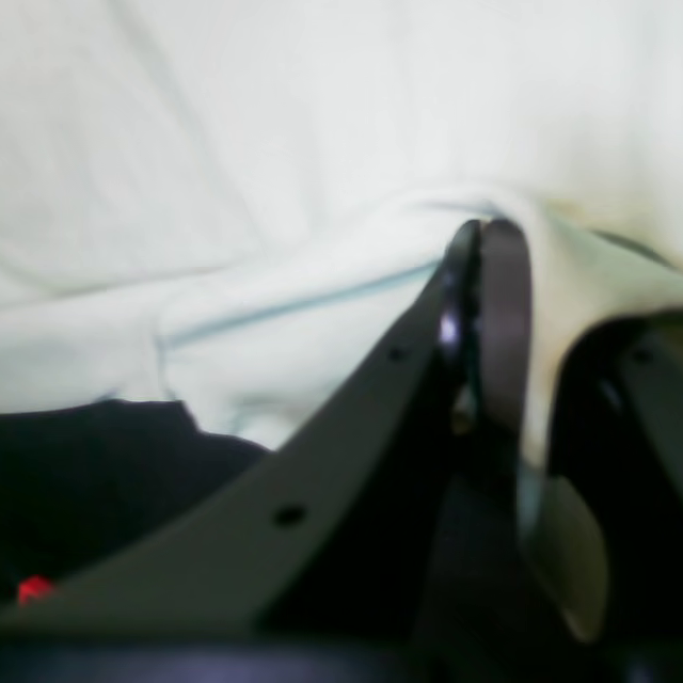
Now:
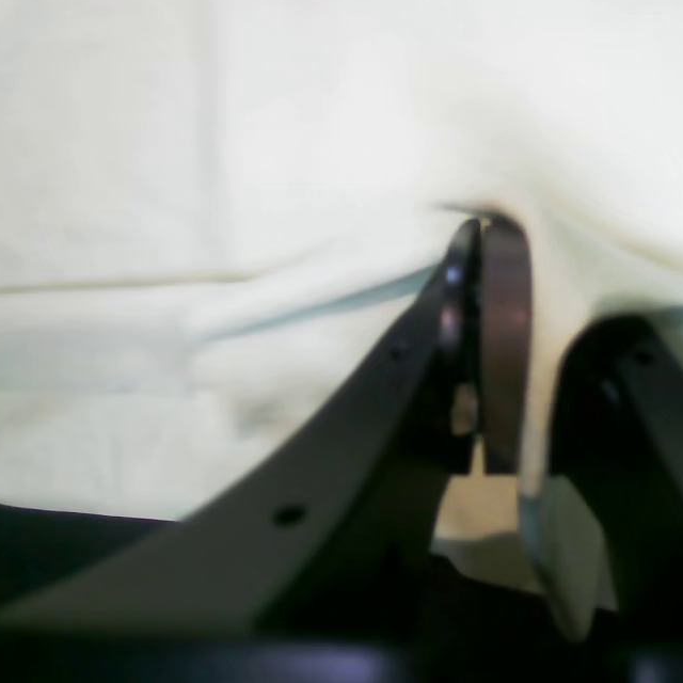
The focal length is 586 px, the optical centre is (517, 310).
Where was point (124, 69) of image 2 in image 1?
out of view
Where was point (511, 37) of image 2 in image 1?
out of view
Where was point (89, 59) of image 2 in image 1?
out of view
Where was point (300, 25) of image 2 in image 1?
out of view
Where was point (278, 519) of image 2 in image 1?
on the gripper
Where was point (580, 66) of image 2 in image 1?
out of view
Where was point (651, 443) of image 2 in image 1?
on the gripper
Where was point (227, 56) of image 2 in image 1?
out of view
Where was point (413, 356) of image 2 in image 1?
on the gripper
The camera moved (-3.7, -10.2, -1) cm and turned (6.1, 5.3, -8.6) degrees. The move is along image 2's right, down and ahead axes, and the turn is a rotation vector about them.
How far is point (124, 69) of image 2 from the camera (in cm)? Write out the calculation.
Same point in image 1: out of view, so can't triangulate
Estimated depth ≈ 21.0 cm
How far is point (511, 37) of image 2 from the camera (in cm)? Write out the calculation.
Same point in image 1: out of view, so can't triangulate
Estimated depth ≈ 17.0 cm
